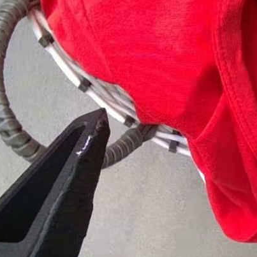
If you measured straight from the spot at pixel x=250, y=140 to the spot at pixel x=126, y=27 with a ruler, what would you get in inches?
about 3.4 inches

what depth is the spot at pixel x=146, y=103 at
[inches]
about 8.7 inches

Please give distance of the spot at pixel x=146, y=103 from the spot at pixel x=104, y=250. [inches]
about 23.4 inches

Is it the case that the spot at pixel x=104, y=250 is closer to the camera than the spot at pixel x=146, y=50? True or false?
false

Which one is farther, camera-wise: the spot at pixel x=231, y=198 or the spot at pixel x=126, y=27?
the spot at pixel x=231, y=198

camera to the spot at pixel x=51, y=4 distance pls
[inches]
about 10.0 inches

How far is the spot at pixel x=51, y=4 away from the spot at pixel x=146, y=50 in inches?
about 3.1 inches

